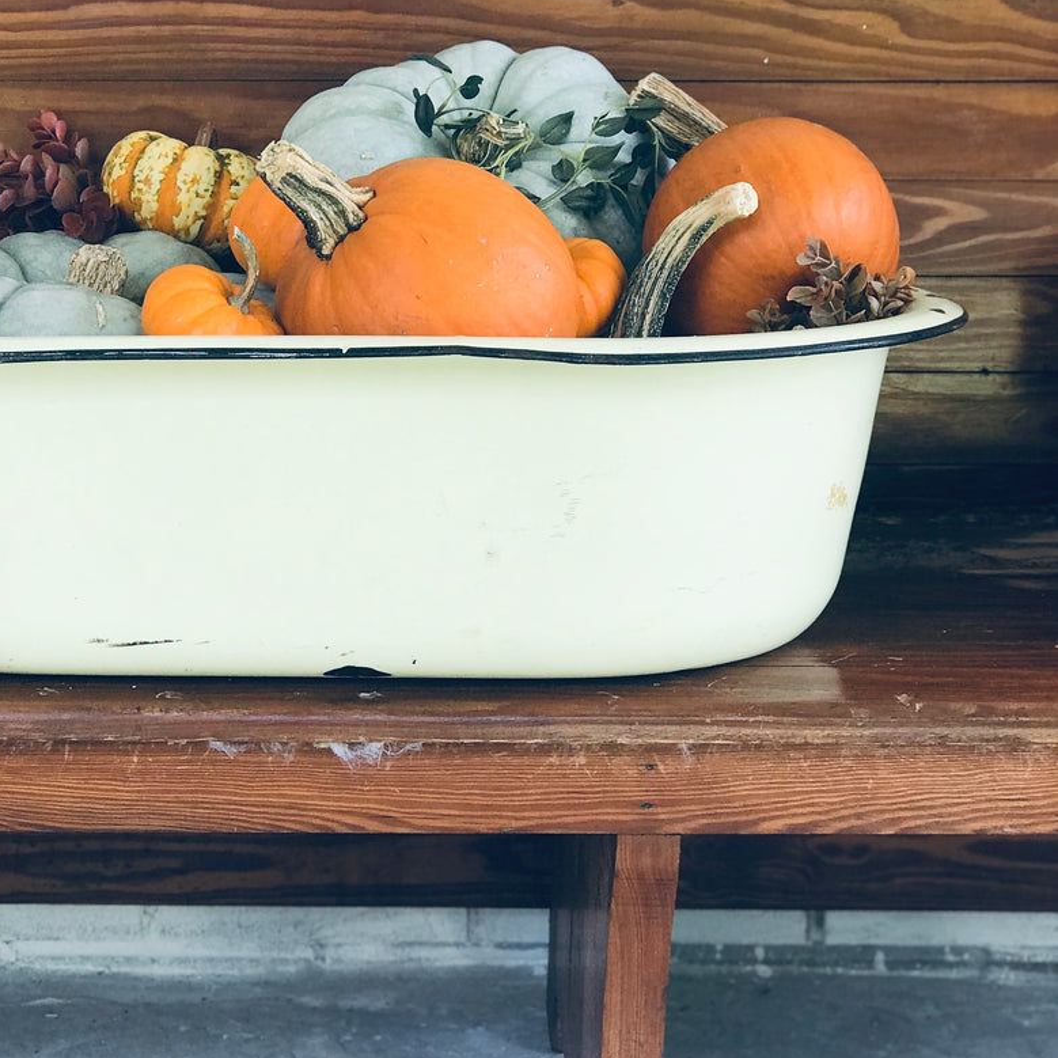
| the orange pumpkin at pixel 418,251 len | 0.6 feet |
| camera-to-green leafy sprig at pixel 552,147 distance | 4.3 feet |
